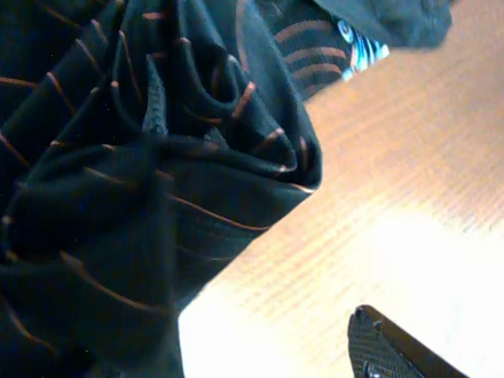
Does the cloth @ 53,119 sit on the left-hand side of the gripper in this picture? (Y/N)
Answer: Y
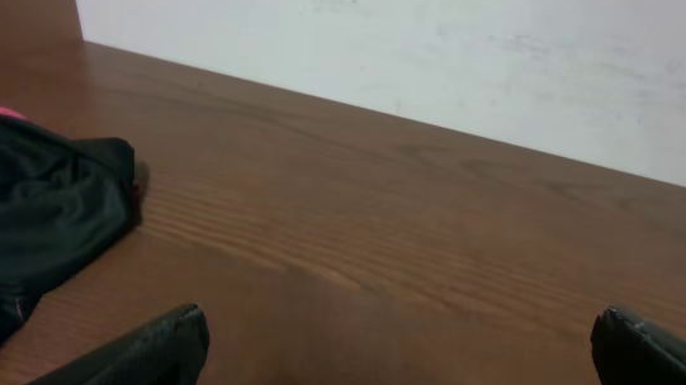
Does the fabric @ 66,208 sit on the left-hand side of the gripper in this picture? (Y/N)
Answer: Y
